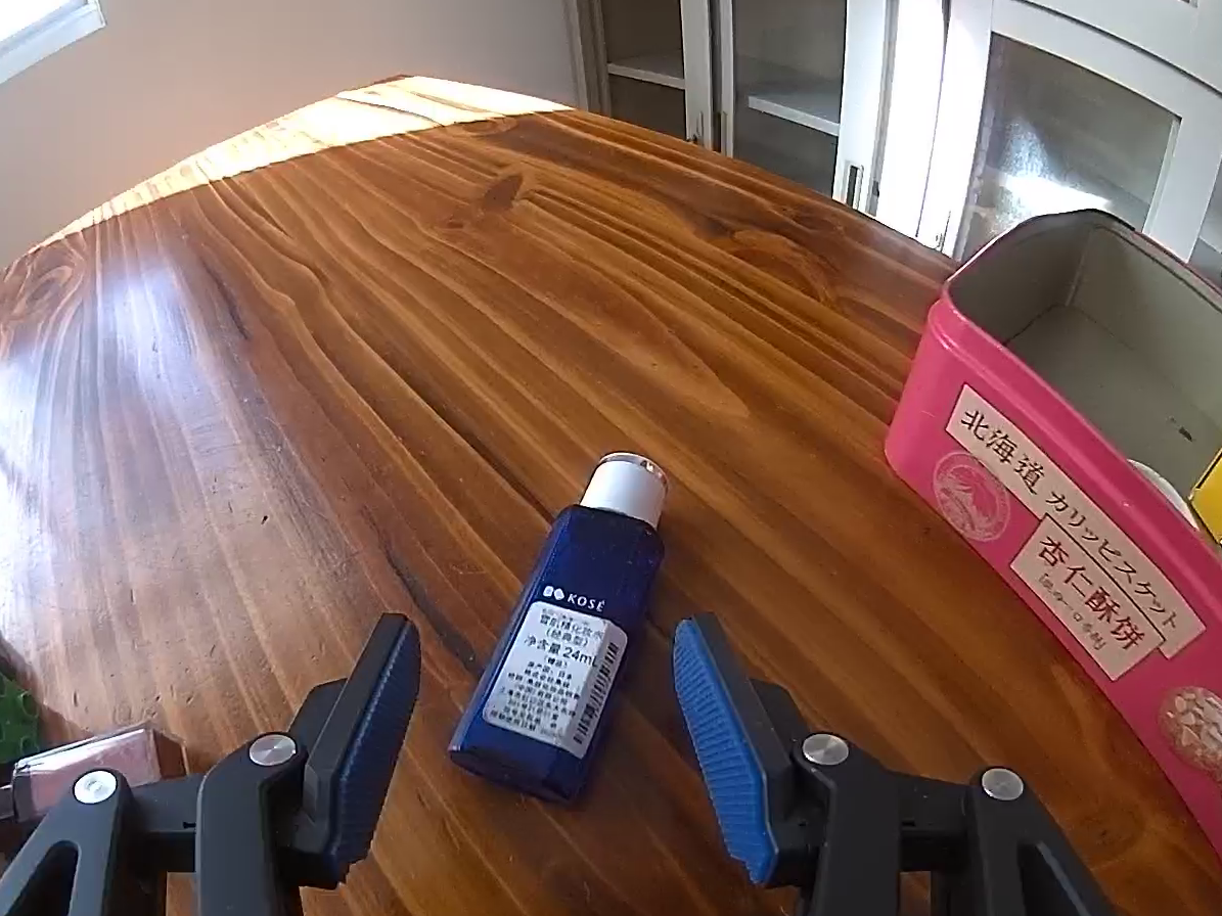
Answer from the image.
Looking at the image, the blue bottle is positioned relative to the pink tin box seen at (1072, 353) in this vertical direction: down.
The horizontal direction the pink tin box seen at (1072, 353) must move in the image to reach the blue bottle is left.
toward the blue bottle, the camera-relative depth direction for the pink tin box seen at (1072, 353): closer
